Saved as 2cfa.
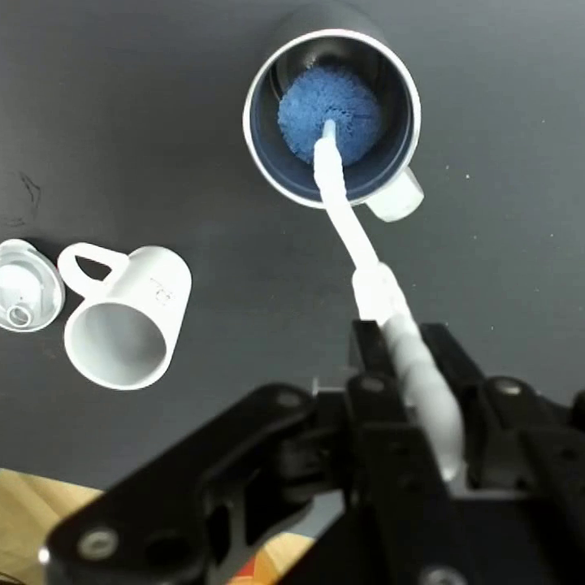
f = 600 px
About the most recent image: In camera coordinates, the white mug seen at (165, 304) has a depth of 0.484 m.
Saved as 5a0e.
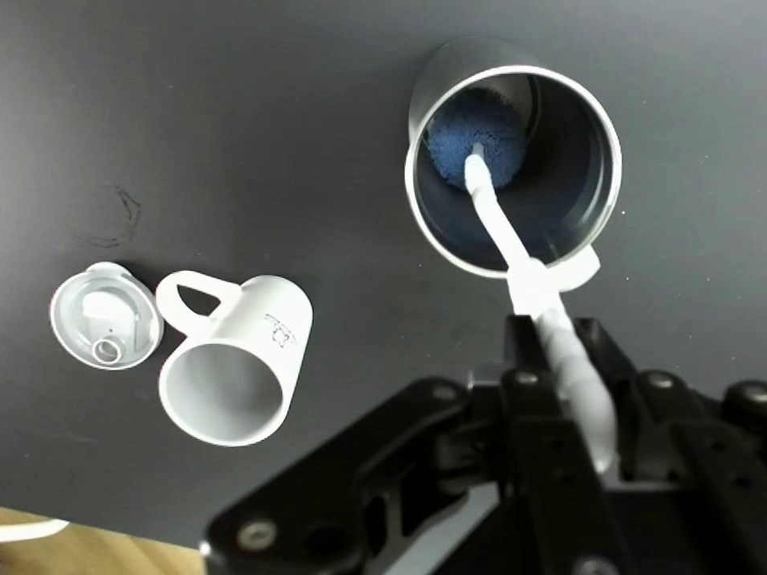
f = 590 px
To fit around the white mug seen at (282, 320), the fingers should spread 0.086 m.
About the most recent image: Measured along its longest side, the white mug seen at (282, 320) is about 0.126 m.
